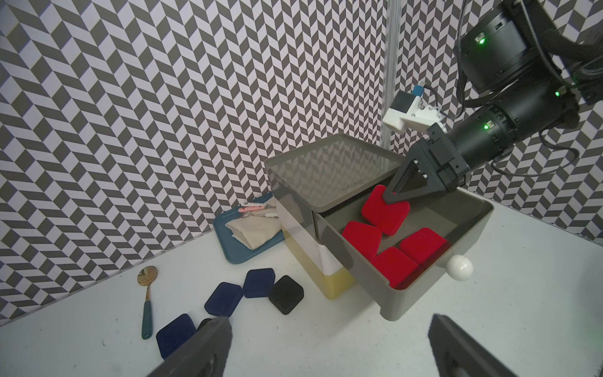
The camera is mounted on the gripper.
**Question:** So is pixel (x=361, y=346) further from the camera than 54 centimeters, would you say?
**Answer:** nope

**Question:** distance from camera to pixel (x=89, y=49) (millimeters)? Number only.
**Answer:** 366

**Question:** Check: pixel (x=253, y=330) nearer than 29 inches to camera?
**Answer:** yep

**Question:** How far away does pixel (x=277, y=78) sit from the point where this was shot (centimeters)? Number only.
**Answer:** 54.9

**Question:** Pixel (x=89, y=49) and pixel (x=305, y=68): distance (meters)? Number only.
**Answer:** 0.429

